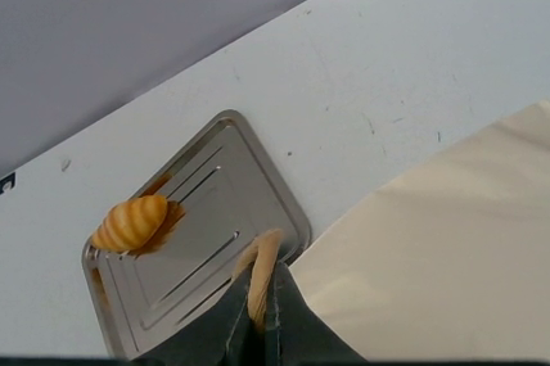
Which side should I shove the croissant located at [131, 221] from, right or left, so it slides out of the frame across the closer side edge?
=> Right
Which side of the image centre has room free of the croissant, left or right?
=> Right
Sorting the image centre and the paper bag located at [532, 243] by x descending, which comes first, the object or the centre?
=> The object
